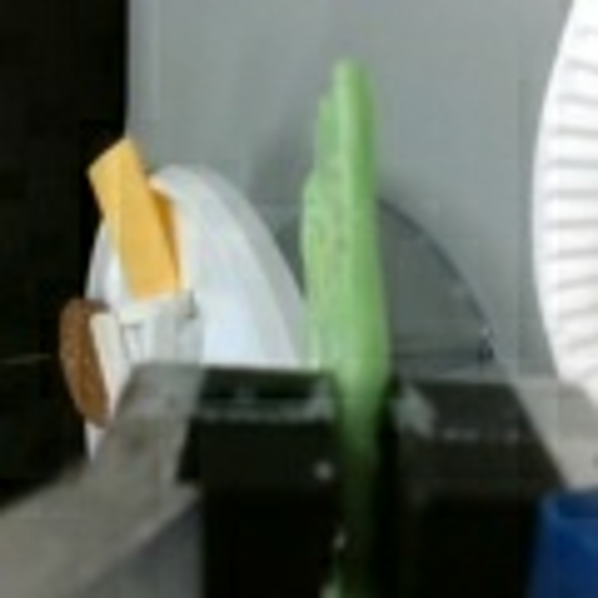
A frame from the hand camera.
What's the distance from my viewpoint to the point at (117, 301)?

38.5 centimetres.

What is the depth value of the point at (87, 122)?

67.5 centimetres.

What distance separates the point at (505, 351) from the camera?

27.4 centimetres.

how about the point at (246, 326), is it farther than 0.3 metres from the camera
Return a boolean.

False

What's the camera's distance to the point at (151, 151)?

59.7 centimetres.

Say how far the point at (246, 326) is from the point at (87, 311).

18.2 centimetres.

